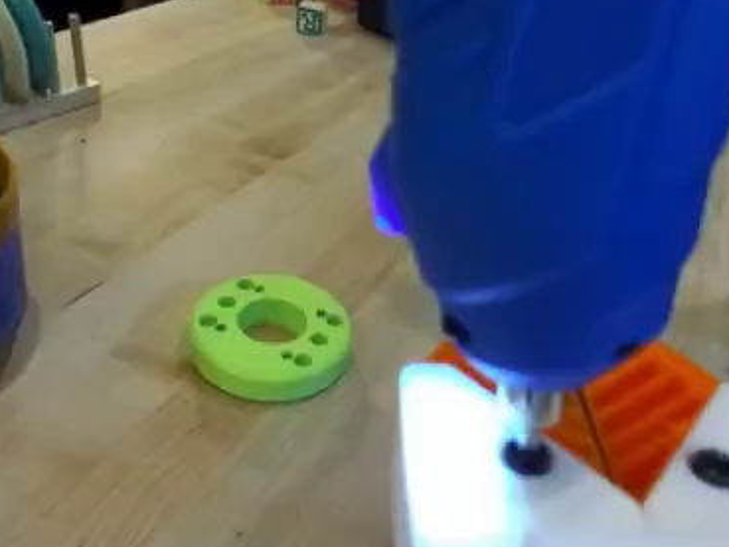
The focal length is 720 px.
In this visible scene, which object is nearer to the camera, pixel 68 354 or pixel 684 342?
pixel 68 354

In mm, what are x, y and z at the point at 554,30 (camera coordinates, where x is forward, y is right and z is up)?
(96, 25, 32)

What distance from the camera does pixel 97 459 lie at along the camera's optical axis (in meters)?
0.33

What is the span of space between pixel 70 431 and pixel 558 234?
0.30 metres

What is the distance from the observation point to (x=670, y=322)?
0.49 m

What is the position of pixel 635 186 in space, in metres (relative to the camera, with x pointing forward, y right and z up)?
(0.106, 0.040, 0.013)

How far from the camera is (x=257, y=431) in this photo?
1.171 feet

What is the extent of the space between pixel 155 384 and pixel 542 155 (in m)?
0.31

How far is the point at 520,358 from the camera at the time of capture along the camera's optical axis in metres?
0.12

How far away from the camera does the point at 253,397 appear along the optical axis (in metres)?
0.37

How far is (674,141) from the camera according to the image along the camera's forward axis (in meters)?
0.10

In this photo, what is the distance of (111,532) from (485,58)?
27.4 centimetres

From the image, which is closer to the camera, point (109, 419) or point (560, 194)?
point (560, 194)

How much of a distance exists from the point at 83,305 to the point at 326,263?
154 mm

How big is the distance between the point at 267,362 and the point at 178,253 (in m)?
0.13

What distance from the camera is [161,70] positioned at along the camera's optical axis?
0.69 m

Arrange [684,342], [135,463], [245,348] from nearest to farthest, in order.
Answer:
1. [135,463]
2. [245,348]
3. [684,342]

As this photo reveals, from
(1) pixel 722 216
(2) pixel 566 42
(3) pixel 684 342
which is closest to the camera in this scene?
(2) pixel 566 42

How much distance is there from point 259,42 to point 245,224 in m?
0.36

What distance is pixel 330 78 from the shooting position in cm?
74.7

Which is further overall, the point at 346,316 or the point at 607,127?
the point at 346,316

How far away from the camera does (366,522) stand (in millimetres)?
326

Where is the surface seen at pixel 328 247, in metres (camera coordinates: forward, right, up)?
(0.496, -0.024, 0.018)
